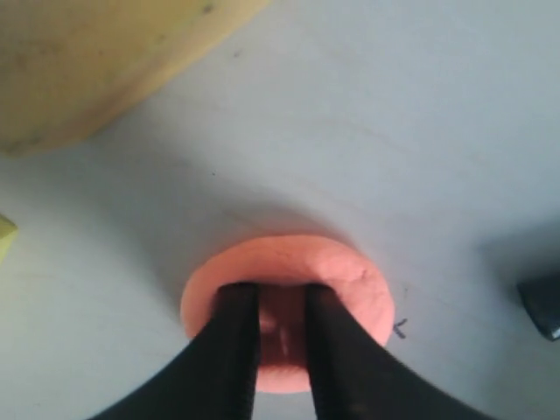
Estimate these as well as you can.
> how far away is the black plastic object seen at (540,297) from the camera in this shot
11.8 centimeters
